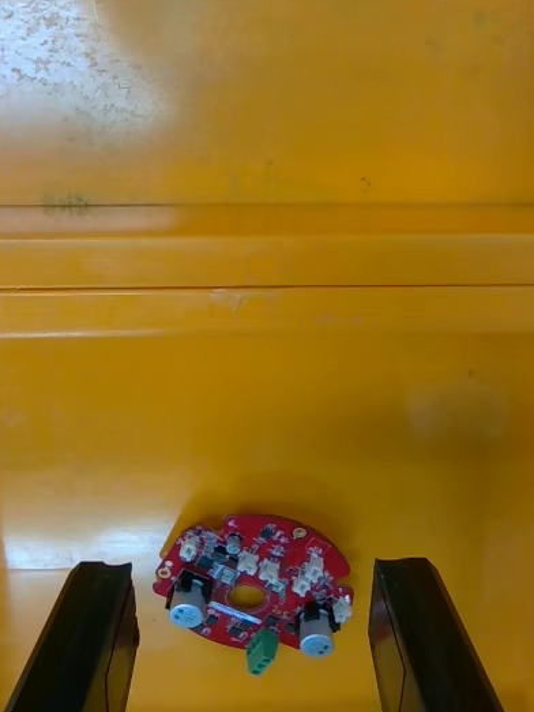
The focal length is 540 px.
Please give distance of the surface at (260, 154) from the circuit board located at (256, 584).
I get 19.4 centimetres.
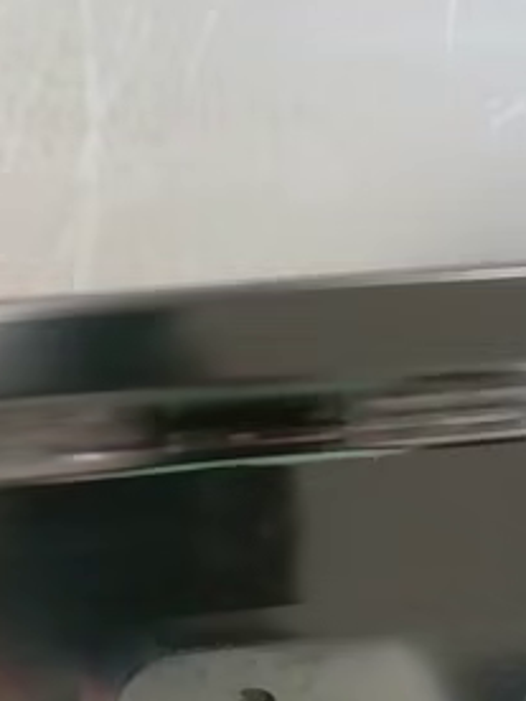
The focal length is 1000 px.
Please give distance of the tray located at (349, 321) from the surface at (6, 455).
I get 5.6 centimetres.
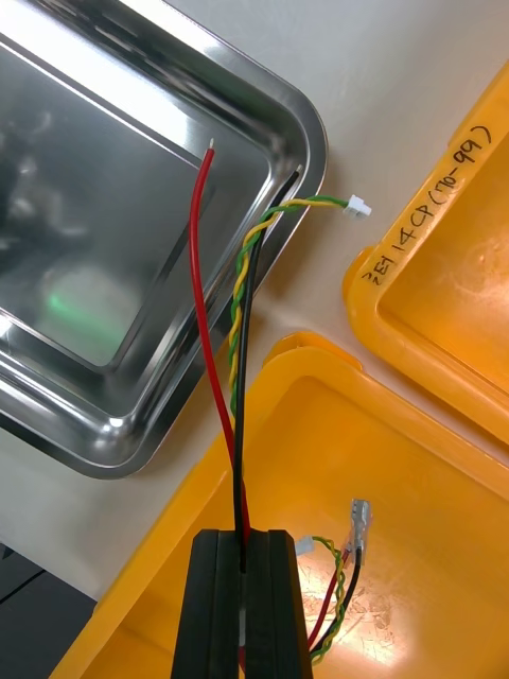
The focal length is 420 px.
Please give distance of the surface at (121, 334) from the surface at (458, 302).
I get 21.2 centimetres.
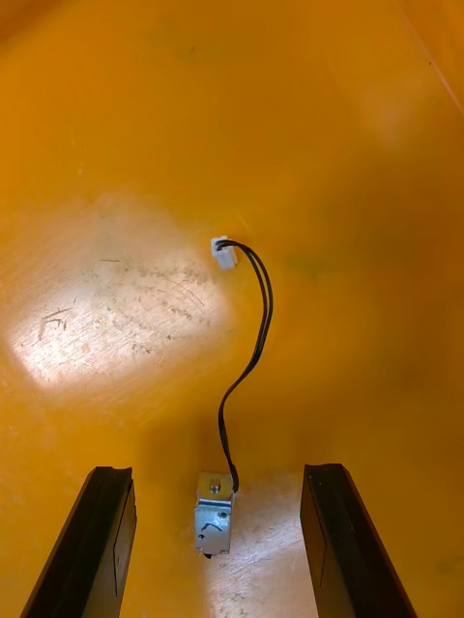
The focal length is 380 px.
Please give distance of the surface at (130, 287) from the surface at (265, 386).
I get 5.0 centimetres.
